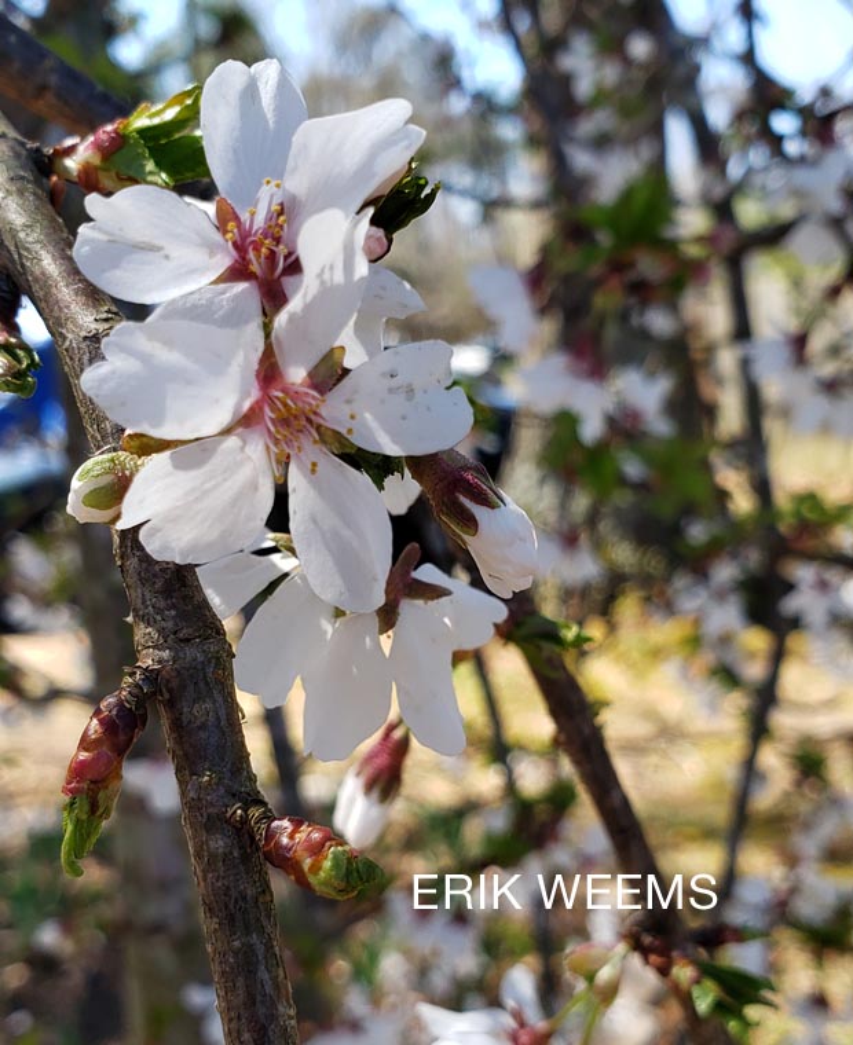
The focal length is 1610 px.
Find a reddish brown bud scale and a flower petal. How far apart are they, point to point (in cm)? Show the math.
Reddish brown bud scale: pixel (101, 765), depth ≈ 13.9 cm
Flower petal: pixel (183, 365), depth ≈ 13.9 cm
Difference across the image ≈ 3.5 cm
Depth difference = 13.9 − 13.9 = 0.0 cm
Straight-line distance = √(difference across the image² + depth difference²) = √(3.5² + 0.0²) = 3.5 cm
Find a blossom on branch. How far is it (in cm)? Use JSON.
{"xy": [268, 435], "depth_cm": 14.7}
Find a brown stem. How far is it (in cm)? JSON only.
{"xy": [608, 798], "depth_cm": 20.9}
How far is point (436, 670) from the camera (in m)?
0.16
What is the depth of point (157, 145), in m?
0.17
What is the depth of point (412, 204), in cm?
15.3
